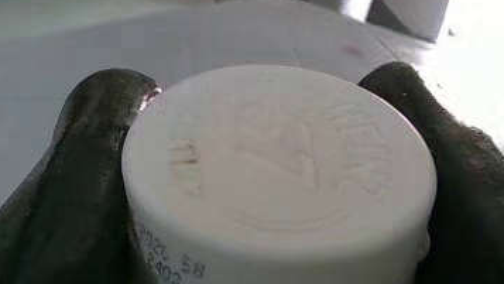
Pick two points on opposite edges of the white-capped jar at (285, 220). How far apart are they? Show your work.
Actual span ≈ 3.1 cm
Opposite edges: (133, 220), (428, 220)
Apparent span = 428 − 133 = 295 px
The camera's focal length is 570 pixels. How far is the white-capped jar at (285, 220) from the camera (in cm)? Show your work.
Depth = focal length × actual span ÷ apparent span = 570 × 3.1 ÷ 295 = 6.0 cm
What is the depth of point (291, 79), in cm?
7.9
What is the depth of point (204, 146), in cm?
6.7
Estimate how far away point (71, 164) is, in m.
0.063
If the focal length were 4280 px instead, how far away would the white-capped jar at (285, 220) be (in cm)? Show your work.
Depth = focal length × actual span ÷ apparent span = 4280 × 3.1 ÷ 295 = 45.0 cm
